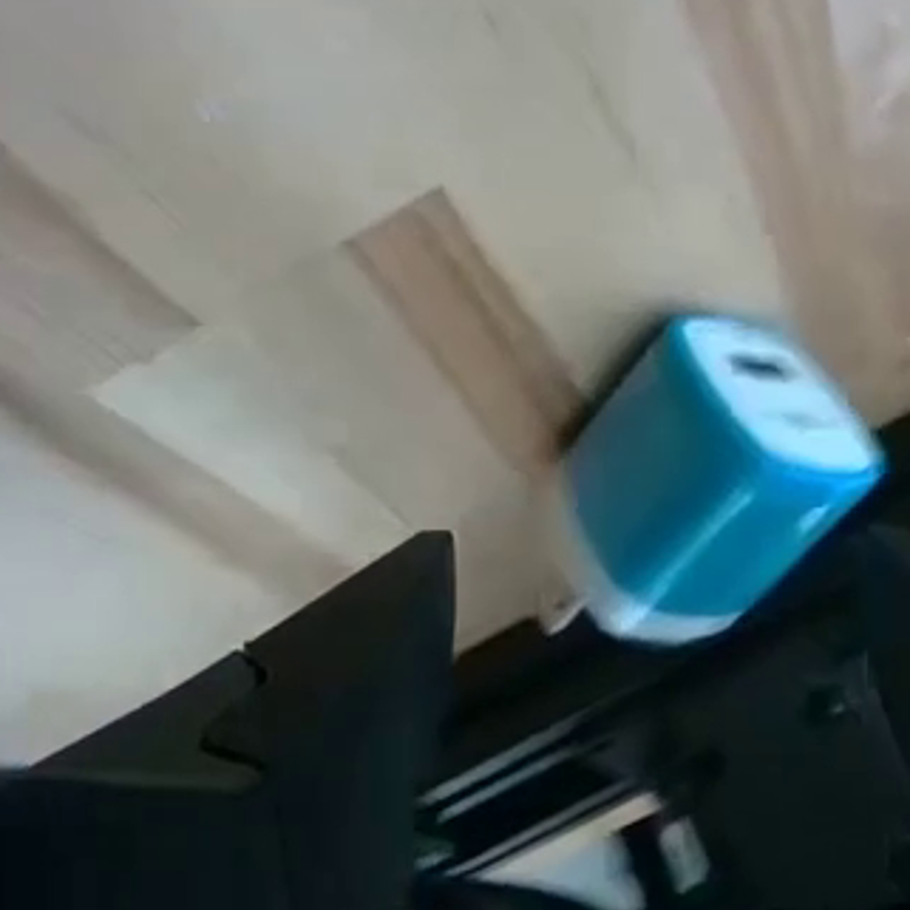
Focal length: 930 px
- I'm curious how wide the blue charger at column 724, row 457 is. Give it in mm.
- About 47 mm, judging by the image.
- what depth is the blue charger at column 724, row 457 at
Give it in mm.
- I'd estimate 113 mm.
